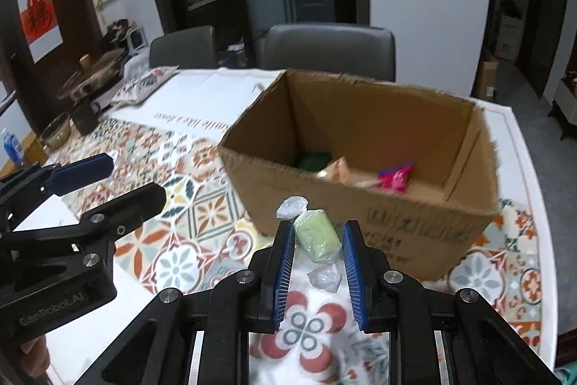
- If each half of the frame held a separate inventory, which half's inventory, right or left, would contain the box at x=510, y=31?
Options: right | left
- right
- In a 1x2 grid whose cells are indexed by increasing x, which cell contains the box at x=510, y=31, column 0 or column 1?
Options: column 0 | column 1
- column 1
